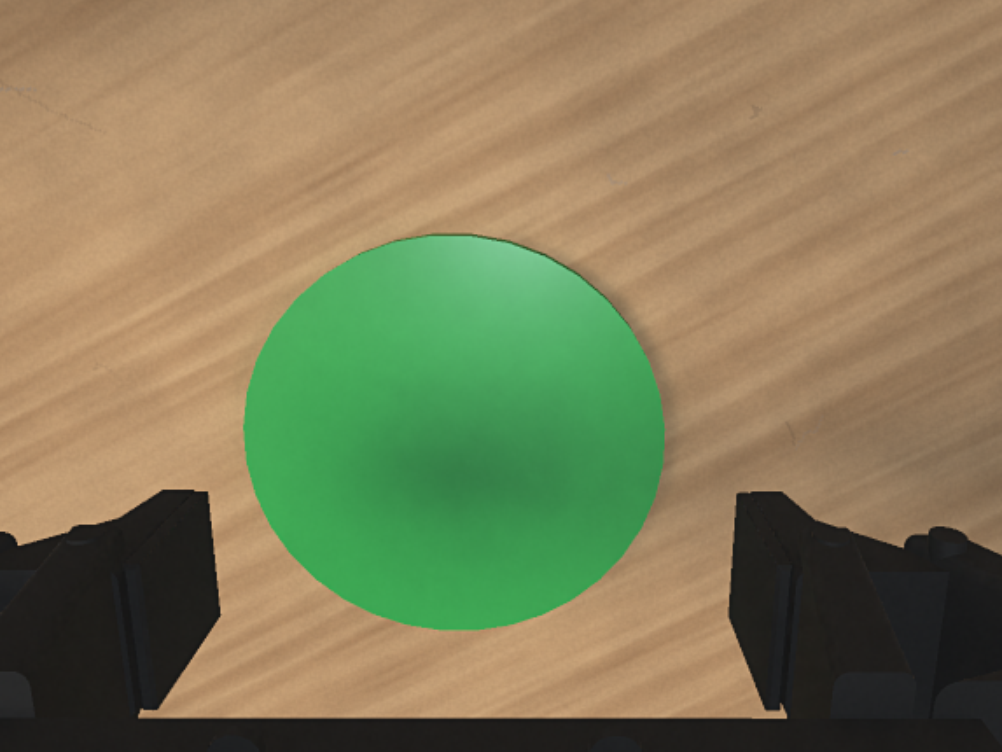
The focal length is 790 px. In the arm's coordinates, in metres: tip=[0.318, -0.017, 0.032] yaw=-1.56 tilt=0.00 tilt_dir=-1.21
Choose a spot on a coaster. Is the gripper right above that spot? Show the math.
Coaster: at (453, 432)
Spot straight below the gripper: (490, 450)
Error right in the picture: about -0.008 m
Error up in the picture: about 0.004 m
Picture right, in the arm's axes = (cos(yaw), sin(yaw)) = (cos(-1.56), sin(-1.56)) = (0.011, -1.000)
Picture up, in the arm's axes = (-sin(yaw), cos(yaw)) = (1.000, 0.011)
Move = error right * picture right + error up * picture up = -0.008 * (0.011, -1.000) + 0.004 * (1.000, 0.011) = (0.004, 0.008) m
Goal = tip + move = (0.318, -0.017) + (0.004, 0.008) = (0.322, -0.009) m
Distance to move = sqrt(0.004^2 + 0.008^2) = 0.009 m
Lined up (within 0.02 m)? 0.009 < 0.02, so yes
